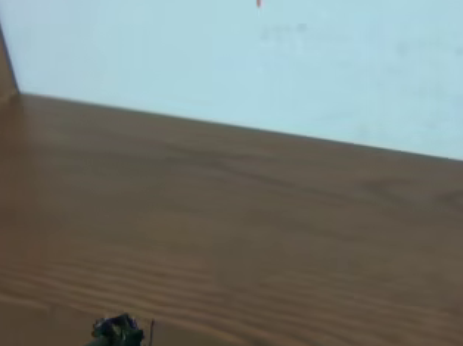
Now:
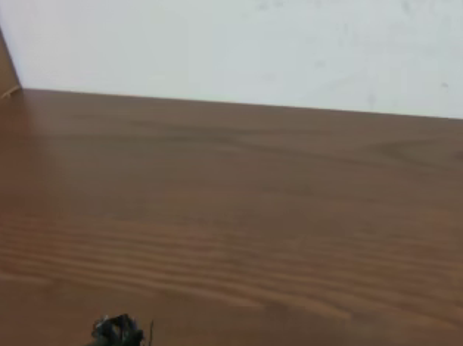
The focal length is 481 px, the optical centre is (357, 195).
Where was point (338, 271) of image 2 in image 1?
[319, 311]
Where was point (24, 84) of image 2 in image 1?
[22, 89]
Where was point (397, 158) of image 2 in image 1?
[382, 196]
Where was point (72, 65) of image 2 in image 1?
[72, 75]
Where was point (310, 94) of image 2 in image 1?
[303, 123]
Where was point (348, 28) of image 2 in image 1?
[345, 65]
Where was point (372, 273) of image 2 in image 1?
[351, 315]
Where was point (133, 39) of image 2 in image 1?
[135, 55]
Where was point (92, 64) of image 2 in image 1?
[92, 75]
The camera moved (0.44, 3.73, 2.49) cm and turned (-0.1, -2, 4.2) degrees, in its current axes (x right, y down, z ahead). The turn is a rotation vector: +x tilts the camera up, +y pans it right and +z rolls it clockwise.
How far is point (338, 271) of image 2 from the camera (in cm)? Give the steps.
Same point in image 1: (319, 311)
Lens distortion: small
With the camera's turn undone = (319, 311) rotated by (0.1, 2, -4.2) degrees = (344, 312)
Disparity in y = 312 - 271 = 41 px
Pixels from centre = 312 - 195 = 117 px
Depth = (focal length * move down - pixels from centre * move ahead) / disparity = (481 * 3.73 - 117 * 2.49) / 41 = (1794.13 - 291.33) / 41 = 1502.8 / 41 = 36.7 cm
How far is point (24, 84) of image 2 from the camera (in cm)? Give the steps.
Same point in image 1: (22, 89)
Lens distortion: too large to triangulate
Estimated depth ~ 67.0 cm
